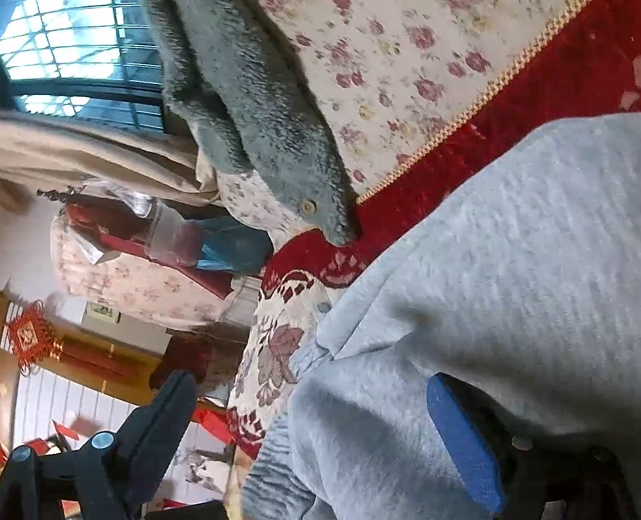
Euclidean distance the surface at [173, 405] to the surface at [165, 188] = 1025 mm
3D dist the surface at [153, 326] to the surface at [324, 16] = 1955 mm
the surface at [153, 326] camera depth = 1799 mm
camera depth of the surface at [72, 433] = 1430 mm
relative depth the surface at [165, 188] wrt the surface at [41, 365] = -544 mm
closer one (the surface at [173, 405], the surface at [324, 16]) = the surface at [173, 405]
